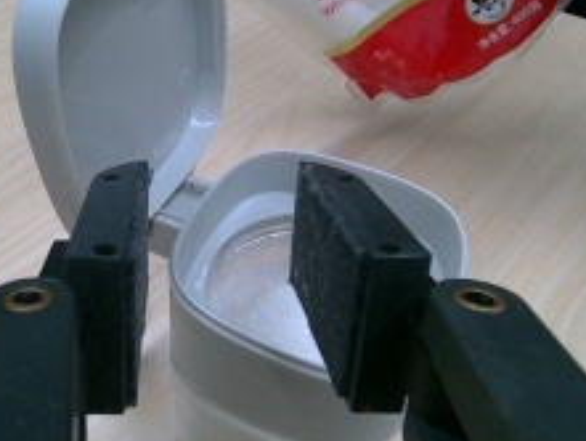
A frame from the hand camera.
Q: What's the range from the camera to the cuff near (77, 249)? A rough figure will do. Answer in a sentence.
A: I can't find the cuff in this picture.
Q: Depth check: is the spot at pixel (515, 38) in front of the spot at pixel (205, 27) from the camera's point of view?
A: no
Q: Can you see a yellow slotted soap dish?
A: no
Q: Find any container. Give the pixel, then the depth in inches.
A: (261, 405), 6 inches
